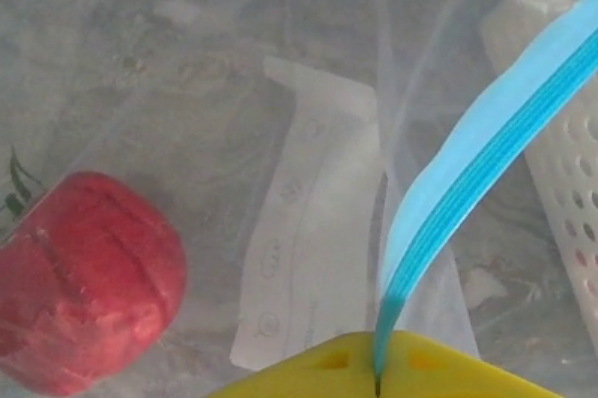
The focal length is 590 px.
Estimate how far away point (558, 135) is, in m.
0.24
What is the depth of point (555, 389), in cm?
28.1
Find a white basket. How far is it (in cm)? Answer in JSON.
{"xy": [576, 158], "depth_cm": 23.3}
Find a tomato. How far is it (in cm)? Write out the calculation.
Location: (59, 307)
Edge pixels: (16, 226), (136, 357)
Size in pixels = sqrt((136 - 16)**2 + (357 - 226)**2) = 178 px
Physical size ~ 5.9 cm
Distance = focal length * physical size / size in pixels = 590 * 5.9 / 178 = 19.6 cm
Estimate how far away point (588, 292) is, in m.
0.27
